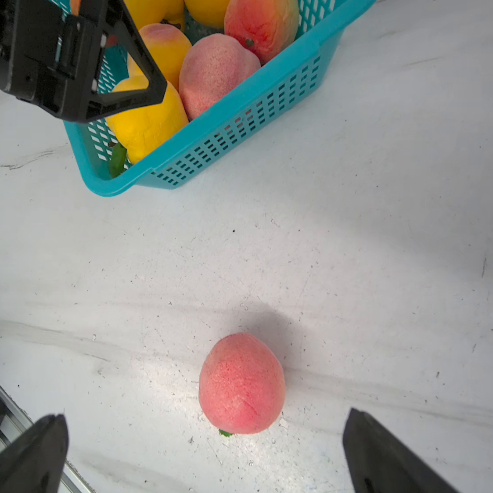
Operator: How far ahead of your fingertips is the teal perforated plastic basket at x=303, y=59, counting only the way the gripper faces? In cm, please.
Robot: approx. 17.3 cm
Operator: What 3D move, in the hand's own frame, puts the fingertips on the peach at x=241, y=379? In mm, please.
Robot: 28 mm to the right, 85 mm down and 101 mm forward
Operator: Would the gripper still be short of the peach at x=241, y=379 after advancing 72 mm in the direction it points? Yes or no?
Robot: yes
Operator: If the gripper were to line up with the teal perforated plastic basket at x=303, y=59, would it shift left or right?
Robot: right
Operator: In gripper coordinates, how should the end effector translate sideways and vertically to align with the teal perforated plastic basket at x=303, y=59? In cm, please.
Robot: 6.6 cm to the right and 11.4 cm up
